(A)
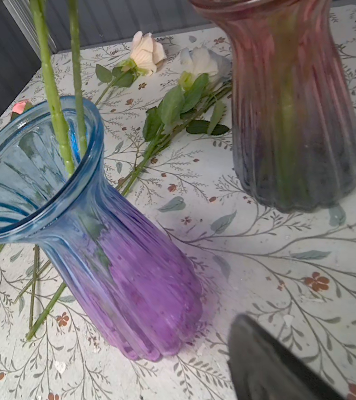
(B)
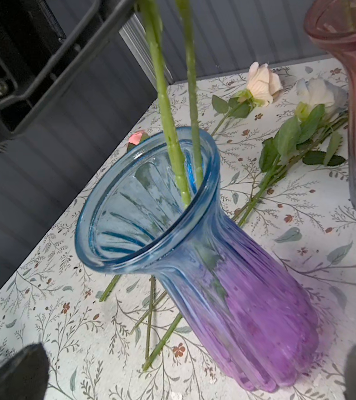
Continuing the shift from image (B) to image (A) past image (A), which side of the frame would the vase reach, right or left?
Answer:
Left
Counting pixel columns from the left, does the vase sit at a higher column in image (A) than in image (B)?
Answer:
No
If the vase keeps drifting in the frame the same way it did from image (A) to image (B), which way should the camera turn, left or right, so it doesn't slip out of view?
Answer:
Right
